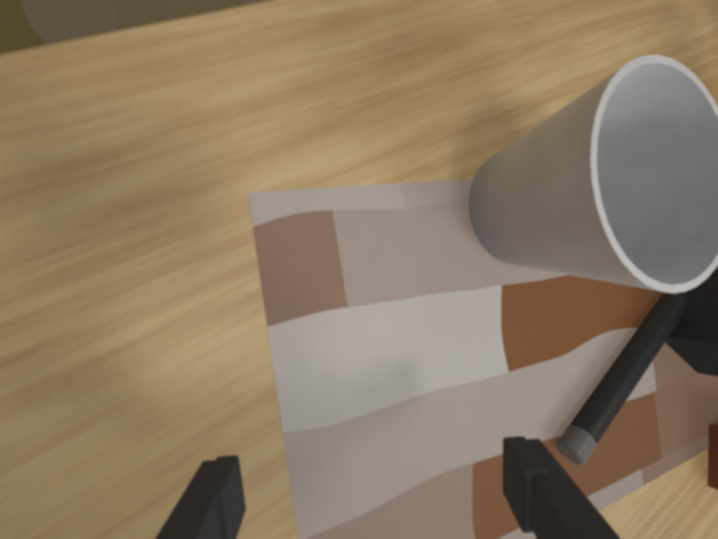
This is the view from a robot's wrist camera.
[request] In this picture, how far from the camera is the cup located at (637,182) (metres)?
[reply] I'd say 0.196 m.
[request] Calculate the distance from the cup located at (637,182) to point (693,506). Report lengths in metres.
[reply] It comes to 0.245 m.
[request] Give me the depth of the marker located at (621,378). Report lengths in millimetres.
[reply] Around 236 mm.
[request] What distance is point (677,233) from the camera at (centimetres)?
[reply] Its depth is about 17.9 cm.
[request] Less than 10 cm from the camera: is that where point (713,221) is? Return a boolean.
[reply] False
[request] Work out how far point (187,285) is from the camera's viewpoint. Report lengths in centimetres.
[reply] Somewhere near 15.6 cm.
